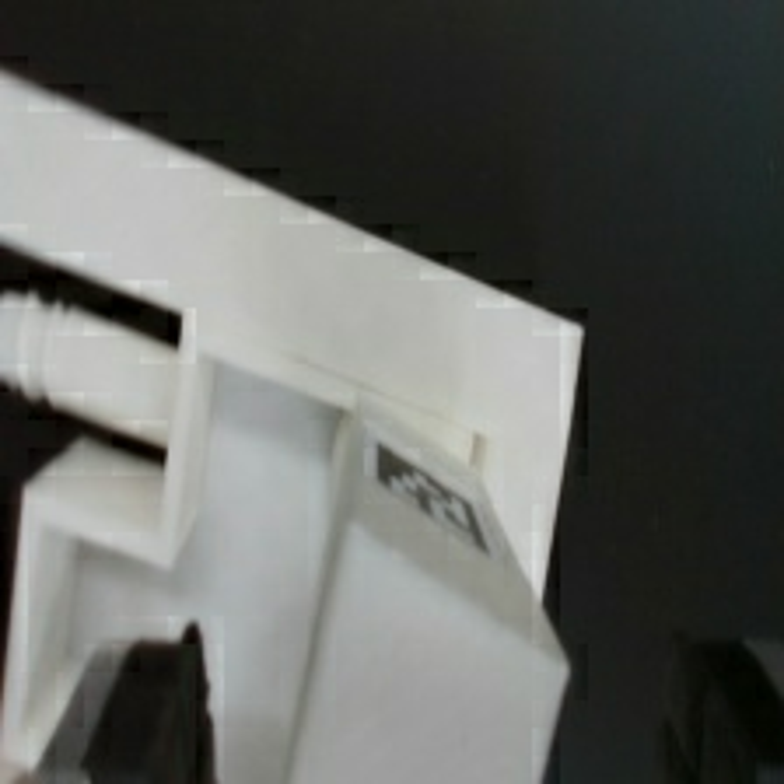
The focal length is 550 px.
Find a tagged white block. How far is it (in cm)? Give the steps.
Location: (435, 656)
Endpoints: (322, 595), (547, 628)
Size in pixels = √((547 - 322)² + (628 - 595)²) = 227 px
Actual size ≈ 3.2 cm
Depth = focal length × actual size / size in pixels = 550 × 3.2 / 227 = 7.8 cm
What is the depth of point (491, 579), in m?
0.083
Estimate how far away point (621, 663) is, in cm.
18.1
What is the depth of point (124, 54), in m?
0.150
